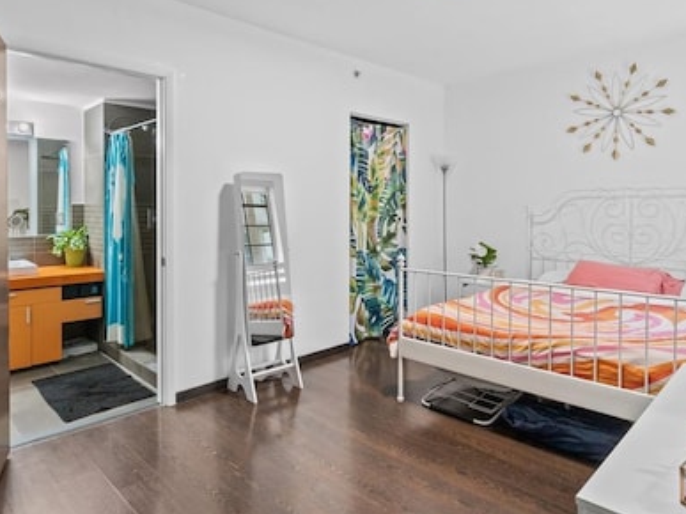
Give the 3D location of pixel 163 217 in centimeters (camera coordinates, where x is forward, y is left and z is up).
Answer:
(297, 113, 25)

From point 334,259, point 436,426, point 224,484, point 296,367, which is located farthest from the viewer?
point 334,259

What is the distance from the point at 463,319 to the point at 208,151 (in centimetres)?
194

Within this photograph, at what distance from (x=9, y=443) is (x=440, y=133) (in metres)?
4.53

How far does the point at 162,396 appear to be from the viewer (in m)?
3.07

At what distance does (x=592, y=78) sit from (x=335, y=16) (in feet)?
7.95

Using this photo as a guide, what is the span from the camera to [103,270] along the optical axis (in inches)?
167

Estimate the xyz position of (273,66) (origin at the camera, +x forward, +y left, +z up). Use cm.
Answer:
(352, 52, 143)

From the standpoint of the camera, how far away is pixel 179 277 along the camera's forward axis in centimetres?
306

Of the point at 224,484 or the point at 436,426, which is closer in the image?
the point at 224,484

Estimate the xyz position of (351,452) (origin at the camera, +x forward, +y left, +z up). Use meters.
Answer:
(2.63, -0.03, -0.99)

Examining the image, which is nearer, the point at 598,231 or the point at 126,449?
the point at 126,449

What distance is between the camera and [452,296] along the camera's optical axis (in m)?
5.26

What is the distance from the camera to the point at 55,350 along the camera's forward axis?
3880 mm

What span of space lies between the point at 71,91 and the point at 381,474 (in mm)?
3947

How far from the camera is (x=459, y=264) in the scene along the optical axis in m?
5.29

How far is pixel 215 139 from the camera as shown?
3.19m

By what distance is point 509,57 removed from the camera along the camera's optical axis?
431 cm

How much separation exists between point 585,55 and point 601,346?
114 inches

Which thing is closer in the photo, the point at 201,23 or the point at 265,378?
the point at 201,23

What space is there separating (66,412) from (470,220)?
3.93 m

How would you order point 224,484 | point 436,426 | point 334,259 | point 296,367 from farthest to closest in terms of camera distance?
point 334,259
point 296,367
point 436,426
point 224,484

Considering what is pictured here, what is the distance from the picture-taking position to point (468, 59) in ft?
14.2
